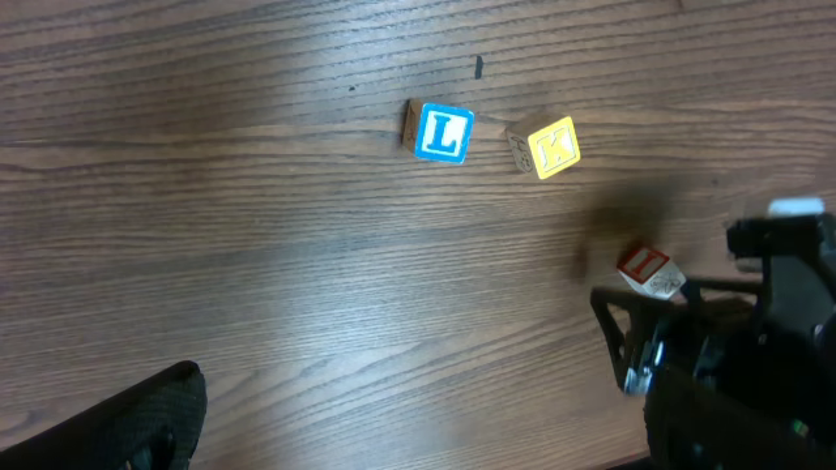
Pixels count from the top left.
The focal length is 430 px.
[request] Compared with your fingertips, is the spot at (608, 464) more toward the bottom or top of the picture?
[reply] The spot at (608, 464) is closer to the bottom edge than the fingertips.
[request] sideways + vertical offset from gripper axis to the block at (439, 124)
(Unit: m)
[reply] Shift 0.011 m right and 0.025 m up.
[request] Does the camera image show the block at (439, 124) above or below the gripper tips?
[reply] The block at (439, 124) appears above the gripper tips in the camera image.
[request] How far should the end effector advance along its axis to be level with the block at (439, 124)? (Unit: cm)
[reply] 16.5 cm along the approach axis.
